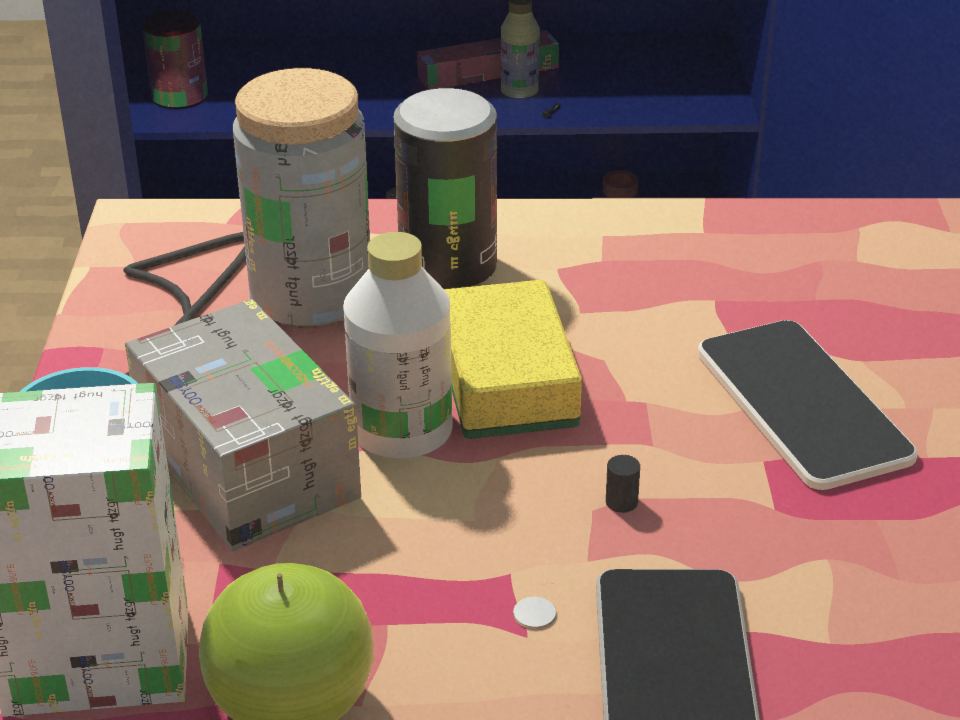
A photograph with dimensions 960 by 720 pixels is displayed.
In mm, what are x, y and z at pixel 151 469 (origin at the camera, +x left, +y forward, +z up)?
(149, 793, -50)

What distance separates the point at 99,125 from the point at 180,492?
983 mm

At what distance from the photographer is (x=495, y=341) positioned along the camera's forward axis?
1058 mm

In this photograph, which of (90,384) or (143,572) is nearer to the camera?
(143,572)

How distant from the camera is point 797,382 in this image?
1.071 meters

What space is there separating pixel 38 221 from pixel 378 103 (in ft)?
2.977

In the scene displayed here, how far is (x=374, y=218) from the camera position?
1.243m

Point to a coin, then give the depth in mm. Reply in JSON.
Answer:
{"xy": [534, 612], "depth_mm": 920}

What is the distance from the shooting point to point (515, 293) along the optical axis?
3.609 ft

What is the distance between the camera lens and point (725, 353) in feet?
3.594

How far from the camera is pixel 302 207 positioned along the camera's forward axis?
1.074m

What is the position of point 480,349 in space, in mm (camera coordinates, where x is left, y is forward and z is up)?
(0, 1052, 6)

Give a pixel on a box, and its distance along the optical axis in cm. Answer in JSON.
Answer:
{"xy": [88, 553], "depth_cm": 80.9}

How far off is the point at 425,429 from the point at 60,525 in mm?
276

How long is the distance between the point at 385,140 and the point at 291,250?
4.901 feet

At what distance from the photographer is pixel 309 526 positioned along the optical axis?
3.212 ft

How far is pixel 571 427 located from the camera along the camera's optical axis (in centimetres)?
104.9

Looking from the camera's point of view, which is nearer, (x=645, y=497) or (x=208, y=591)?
(x=208, y=591)

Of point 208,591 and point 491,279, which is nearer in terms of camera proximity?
point 208,591
